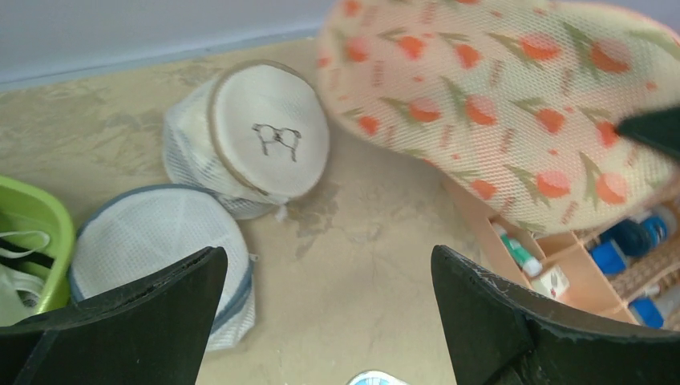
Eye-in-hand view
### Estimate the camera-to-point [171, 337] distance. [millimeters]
101 mm

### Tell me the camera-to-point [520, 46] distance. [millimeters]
266 mm

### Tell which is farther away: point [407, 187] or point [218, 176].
point [407, 187]

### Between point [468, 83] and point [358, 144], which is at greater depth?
point [358, 144]

